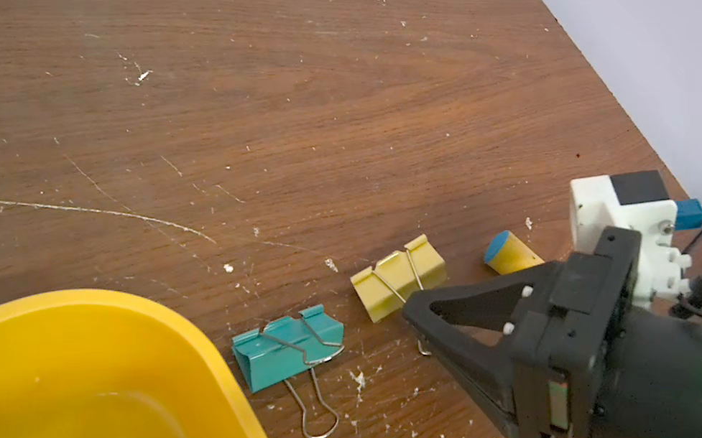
The range from the camera to pixel (x=73, y=12) is 33.2cm.
Pixel (x=209, y=238) is at a depth of 27.7cm.
As for pixel (x=172, y=350) and pixel (x=557, y=156), the farther away is pixel (x=557, y=156).
Comparing pixel (x=97, y=352) with pixel (x=182, y=172), the object at greater depth is pixel (x=182, y=172).
Measured from the camera, pixel (x=75, y=156) is 28.1cm away.
Pixel (x=182, y=172) and pixel (x=209, y=238) sit about 4.3cm from each other.
